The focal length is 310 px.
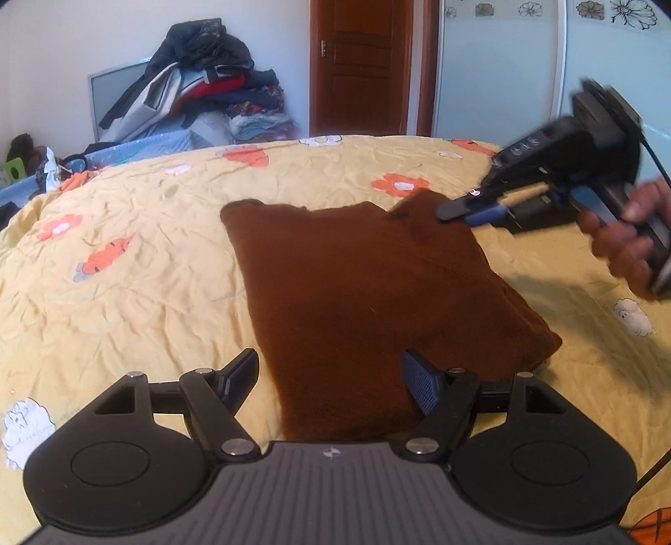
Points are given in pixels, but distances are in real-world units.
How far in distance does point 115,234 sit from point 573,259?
1.905ft

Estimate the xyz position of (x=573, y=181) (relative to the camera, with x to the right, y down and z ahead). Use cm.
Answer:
(18.2, -7.4, 17.6)

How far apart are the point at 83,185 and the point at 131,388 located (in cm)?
65.4

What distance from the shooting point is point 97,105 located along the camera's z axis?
1.56 metres

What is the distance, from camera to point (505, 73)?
2.769 ft

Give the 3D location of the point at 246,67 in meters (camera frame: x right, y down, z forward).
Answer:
(-0.514, -1.277, 1.517)

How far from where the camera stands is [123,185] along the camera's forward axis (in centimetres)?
46.8

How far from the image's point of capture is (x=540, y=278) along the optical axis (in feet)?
0.91

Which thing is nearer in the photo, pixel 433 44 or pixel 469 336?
pixel 469 336

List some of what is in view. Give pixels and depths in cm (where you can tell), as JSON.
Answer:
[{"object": "yellow flowered bedspread", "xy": [125, 294], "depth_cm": 24.4}, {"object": "brown knit garment", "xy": [357, 294]}, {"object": "brown door", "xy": [357, 63], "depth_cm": 201.6}]

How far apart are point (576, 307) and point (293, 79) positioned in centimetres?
235.8

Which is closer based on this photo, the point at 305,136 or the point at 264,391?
the point at 264,391

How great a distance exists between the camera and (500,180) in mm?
192

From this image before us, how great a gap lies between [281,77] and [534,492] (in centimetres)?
246.9

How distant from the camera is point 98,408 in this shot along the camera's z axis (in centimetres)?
6.3

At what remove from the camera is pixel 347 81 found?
6.841ft

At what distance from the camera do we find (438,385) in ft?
0.29

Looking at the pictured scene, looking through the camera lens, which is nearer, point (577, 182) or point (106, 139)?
point (577, 182)
